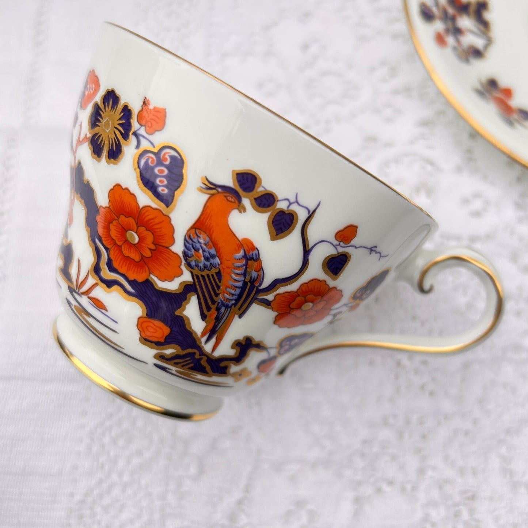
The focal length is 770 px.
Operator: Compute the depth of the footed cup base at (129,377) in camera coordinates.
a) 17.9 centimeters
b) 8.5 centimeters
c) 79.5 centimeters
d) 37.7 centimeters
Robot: a
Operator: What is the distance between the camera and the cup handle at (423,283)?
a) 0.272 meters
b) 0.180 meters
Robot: b
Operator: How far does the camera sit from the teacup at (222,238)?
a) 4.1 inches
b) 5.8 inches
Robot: b
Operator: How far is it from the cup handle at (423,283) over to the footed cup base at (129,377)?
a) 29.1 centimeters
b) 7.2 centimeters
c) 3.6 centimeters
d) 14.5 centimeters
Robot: b
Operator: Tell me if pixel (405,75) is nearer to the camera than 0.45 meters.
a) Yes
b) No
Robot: a
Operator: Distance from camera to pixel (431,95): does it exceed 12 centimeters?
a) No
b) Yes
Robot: b
